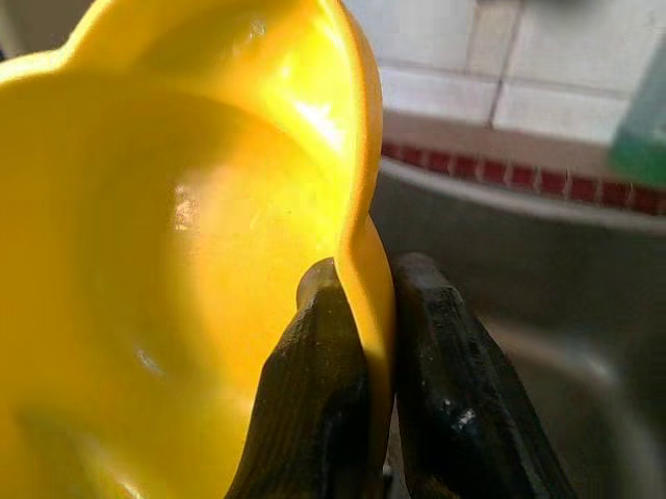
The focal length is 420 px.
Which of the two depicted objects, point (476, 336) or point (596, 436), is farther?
point (596, 436)

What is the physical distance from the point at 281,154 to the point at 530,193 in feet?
0.763

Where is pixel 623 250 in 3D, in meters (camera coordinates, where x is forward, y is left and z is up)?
(0.268, -0.192, -0.005)

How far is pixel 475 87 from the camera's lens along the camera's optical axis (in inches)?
13.20

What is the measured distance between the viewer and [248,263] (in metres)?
0.125

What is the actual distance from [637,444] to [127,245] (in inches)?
13.81

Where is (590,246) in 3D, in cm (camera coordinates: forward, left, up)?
(27.5, -17.4, -0.3)

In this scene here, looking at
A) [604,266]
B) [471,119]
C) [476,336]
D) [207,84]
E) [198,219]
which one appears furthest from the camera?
[471,119]

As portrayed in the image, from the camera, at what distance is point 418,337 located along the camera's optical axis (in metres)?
0.065

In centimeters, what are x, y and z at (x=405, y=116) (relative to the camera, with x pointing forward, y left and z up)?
(36.2, -6.6, 11.0)

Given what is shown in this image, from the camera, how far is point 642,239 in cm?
26.0

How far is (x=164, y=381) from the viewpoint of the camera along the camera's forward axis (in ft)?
0.432

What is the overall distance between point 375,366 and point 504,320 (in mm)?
314

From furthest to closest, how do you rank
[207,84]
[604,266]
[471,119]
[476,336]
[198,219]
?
1. [471,119]
2. [604,266]
3. [198,219]
4. [207,84]
5. [476,336]

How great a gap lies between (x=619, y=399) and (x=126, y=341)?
342mm

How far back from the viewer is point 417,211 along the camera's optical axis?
0.999 feet

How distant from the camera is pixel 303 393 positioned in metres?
0.056

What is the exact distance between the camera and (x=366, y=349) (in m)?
0.063

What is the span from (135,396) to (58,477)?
3.2 centimetres

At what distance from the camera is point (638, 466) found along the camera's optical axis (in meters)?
0.282

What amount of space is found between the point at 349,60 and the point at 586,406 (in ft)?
1.166

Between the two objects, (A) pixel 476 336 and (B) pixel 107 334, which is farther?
(B) pixel 107 334

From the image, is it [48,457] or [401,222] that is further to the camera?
[401,222]
